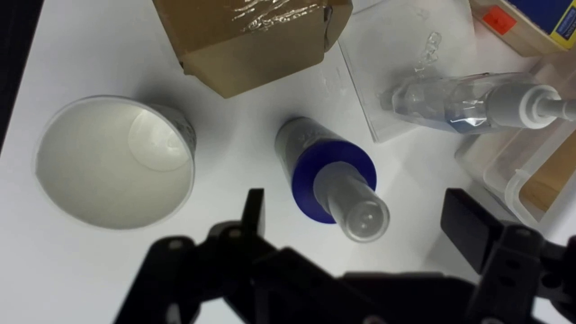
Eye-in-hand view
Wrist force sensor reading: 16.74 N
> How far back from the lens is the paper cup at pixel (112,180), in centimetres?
24.4 centimeters.
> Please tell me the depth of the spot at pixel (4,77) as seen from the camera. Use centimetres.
28.2 centimeters.
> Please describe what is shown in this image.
A dark gripper is positioned over a white surface holding an empty white cup, a cylindrical object with a blue band and a clear top, a brown cardboard box, a clear bottle with a white top, and a clear plastic container.
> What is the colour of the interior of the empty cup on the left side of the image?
White
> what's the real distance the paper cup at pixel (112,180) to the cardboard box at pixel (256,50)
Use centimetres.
14.5 centimeters.
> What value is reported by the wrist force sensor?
The wrist force sensor reports 16.74 N.
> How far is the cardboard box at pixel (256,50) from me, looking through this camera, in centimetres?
25.2 centimeters.
